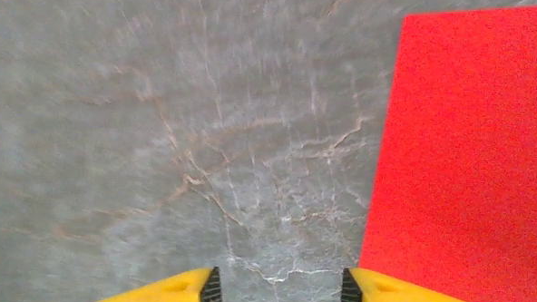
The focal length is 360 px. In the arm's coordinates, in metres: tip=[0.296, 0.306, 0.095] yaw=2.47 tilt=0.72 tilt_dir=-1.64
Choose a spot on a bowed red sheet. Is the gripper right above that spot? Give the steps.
Bowed red sheet: pixel (468, 222)
Where the gripper would land: (359, 247)
Offset right in the image: about 0.045 m
Offset up in the image: about 0.012 m
Image right, in the arm's axes = (cos(yaw), sin(yaw)) = (cos(2.47), sin(2.47)) = (-0.783, 0.622)
Image up, in the arm's axes = (-sin(yaw), cos(yaw)) = (-0.622, -0.783)
Move = offset right * image right + offset up * image up = 0.045 * (-0.783, 0.622) + 0.012 * (-0.622, -0.783) = (-0.043, 0.019) m
Goal = tip + move = (0.296, 0.306) + (-0.043, 0.019) = (0.253, 0.325) m
Length of the move = sqrt((-0.043)^2 + 0.019^2) = 0.047 m
Lined up (within 0.02 m)? 0.047 >= 0.02, so no
